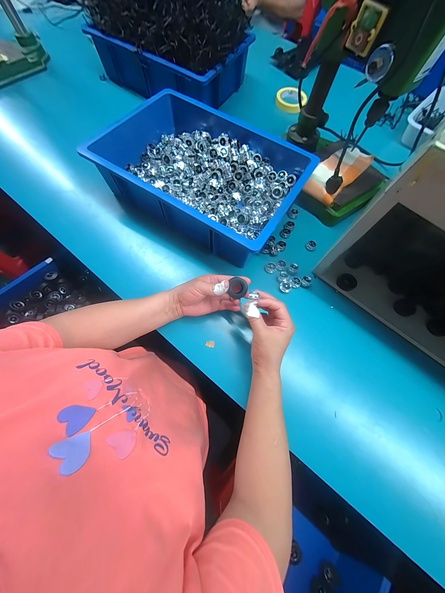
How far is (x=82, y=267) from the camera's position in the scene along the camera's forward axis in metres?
0.67

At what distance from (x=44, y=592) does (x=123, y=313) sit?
279 millimetres

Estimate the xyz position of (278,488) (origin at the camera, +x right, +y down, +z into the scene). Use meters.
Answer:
(0.074, 0.252, 0.255)

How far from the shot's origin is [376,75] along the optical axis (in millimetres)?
362

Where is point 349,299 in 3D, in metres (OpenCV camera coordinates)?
(0.292, 0.006, 0.446)

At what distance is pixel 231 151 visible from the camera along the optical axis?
0.49 m

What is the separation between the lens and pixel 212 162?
1.582ft

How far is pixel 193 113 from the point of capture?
526mm

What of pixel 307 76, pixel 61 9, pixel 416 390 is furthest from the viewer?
pixel 61 9

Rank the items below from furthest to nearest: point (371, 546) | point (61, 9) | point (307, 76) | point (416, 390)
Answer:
point (61, 9)
point (307, 76)
point (371, 546)
point (416, 390)

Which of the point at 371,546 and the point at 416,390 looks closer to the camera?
the point at 416,390

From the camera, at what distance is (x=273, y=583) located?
195 millimetres

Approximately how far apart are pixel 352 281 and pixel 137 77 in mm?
983

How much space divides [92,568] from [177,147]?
2.291ft

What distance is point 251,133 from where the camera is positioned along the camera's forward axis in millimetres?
489

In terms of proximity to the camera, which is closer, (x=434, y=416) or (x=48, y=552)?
(x=48, y=552)

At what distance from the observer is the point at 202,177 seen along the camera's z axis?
1.588 ft

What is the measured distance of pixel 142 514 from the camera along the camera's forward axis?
17.1 cm

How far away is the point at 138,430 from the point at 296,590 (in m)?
0.68

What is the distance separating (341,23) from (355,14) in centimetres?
2.5

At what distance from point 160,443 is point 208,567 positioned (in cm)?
11.6

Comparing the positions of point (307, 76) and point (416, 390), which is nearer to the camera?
point (416, 390)

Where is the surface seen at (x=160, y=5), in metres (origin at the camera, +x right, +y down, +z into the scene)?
(-0.172, -0.816, 0.545)
